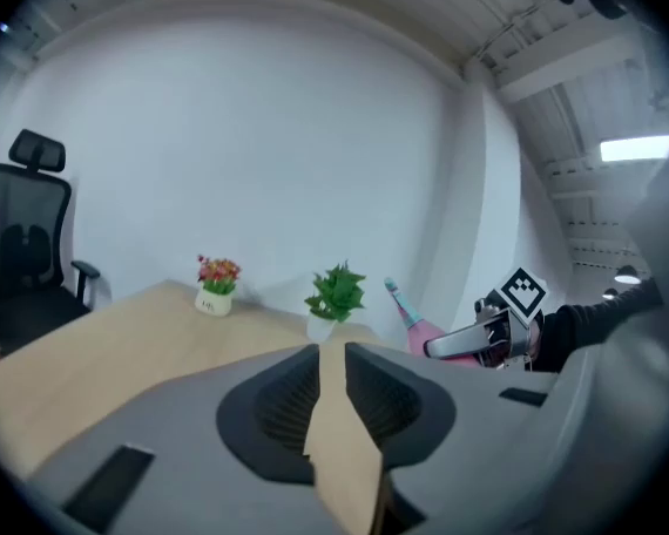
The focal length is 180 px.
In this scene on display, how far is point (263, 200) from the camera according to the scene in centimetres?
84.0

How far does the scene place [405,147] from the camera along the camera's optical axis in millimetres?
987

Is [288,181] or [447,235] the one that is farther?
[447,235]

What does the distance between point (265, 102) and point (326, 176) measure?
571 mm

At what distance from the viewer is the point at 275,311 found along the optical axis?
919 mm

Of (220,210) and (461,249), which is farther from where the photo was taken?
(461,249)

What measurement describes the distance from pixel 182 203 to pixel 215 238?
0.889ft

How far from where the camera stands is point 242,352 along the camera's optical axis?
0.528 m

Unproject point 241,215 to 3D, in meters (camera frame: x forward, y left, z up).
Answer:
(0.824, 0.479, 0.264)

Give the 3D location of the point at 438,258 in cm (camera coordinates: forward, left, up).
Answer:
(117.4, -74.8, 5.7)

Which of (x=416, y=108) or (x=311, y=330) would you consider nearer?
(x=311, y=330)

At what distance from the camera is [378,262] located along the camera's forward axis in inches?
42.25

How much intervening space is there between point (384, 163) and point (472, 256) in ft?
2.580

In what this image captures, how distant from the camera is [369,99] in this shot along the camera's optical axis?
86.0 centimetres

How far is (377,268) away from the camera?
107.7 cm

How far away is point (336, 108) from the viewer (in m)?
0.830

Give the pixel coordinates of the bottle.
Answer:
(418, 333)

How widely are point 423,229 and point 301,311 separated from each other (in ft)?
3.136
